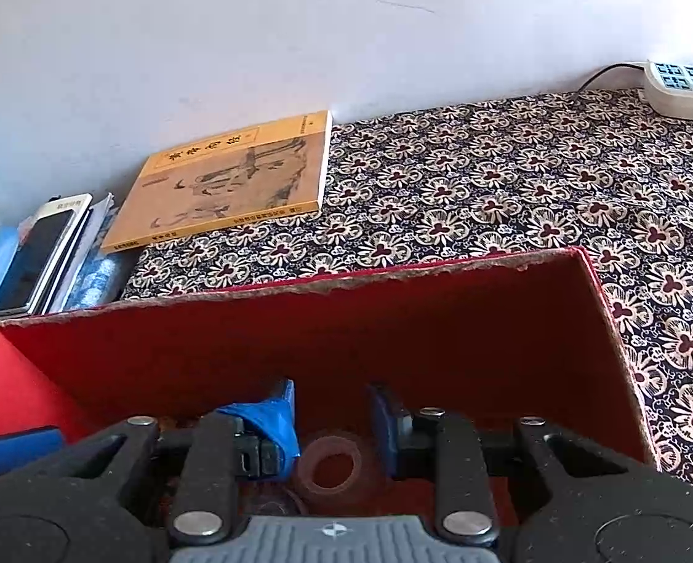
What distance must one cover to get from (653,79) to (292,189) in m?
0.409

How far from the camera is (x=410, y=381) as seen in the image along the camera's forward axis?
202mm

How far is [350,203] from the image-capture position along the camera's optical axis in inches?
15.63

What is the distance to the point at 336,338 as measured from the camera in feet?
0.598

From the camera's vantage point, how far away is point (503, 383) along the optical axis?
198 mm

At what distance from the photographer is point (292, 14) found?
0.425 meters

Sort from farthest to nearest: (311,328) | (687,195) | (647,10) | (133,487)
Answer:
(647,10), (687,195), (311,328), (133,487)

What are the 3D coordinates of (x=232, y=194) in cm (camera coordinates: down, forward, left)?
(-8.6, 43.5, 11.2)

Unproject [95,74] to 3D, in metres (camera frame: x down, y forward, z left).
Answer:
(-0.257, 0.467, 0.311)

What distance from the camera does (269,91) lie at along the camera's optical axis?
492 millimetres

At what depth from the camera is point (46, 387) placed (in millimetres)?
225

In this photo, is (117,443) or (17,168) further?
(17,168)

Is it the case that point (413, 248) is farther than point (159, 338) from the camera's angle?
Yes

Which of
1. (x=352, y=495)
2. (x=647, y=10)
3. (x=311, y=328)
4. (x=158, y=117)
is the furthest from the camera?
(x=158, y=117)

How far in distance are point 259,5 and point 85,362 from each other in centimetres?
39.7

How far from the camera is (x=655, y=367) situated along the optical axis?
0.731 feet

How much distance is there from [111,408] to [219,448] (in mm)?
214

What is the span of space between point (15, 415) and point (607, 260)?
390mm

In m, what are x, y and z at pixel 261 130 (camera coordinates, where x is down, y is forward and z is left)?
(-0.176, 0.510, 0.098)

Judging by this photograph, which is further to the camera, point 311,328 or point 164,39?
point 164,39

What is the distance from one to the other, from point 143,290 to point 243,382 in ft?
0.736

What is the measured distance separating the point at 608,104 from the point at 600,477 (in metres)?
0.488

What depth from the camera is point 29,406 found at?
21.2cm
